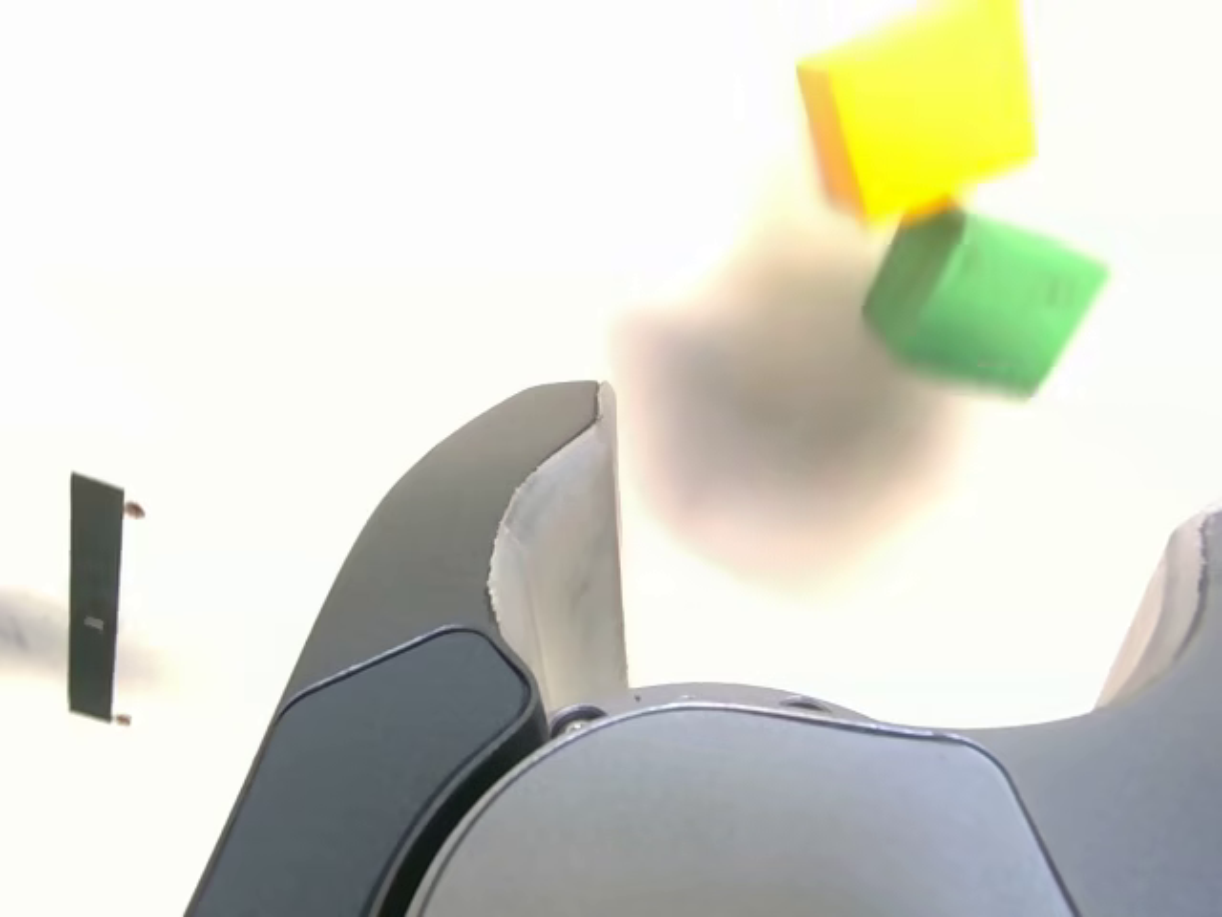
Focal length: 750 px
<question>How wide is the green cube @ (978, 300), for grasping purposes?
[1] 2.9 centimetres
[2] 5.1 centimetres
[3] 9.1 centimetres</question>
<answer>[2]</answer>
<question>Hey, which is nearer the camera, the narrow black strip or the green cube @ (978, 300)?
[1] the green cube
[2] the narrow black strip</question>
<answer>[1]</answer>
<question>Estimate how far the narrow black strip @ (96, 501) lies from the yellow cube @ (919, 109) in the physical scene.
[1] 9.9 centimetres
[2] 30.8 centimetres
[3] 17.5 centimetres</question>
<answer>[2]</answer>
